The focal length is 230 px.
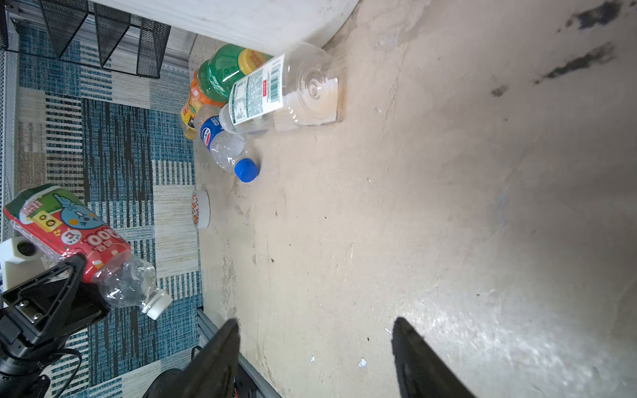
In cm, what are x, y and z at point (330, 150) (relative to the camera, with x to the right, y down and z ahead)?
(1.1, -4.5, 22.9)

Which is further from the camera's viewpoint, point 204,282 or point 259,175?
point 204,282

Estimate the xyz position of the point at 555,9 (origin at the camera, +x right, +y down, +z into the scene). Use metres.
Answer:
(0.111, -0.083, 0.109)

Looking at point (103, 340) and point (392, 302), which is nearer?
point (392, 302)

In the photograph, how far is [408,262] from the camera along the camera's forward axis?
170 mm

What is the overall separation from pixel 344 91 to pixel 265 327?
328 millimetres

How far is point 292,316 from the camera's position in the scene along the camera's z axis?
293 millimetres

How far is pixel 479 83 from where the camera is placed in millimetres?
133

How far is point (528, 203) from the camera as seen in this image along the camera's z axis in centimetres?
11.9

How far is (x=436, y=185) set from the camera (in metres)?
0.15

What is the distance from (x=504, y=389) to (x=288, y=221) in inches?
8.89

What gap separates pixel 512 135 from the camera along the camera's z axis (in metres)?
0.12

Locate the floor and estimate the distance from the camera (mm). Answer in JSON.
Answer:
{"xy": [292, 268], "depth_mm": 290}

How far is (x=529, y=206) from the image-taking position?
0.12 metres

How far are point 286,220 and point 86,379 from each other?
69.0 centimetres

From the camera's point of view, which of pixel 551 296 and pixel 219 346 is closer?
pixel 219 346

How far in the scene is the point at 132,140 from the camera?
0.64 m

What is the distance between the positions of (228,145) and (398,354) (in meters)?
0.32
